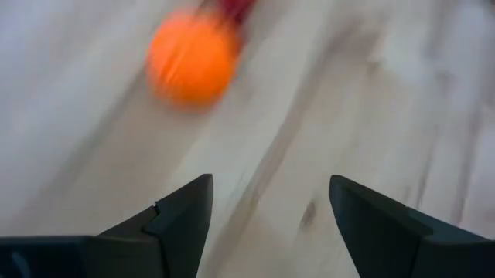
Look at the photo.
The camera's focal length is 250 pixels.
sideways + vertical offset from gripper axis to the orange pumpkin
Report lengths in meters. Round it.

0.04 m to the left and 0.05 m up should do it.

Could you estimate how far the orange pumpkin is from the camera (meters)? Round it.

0.13 m.

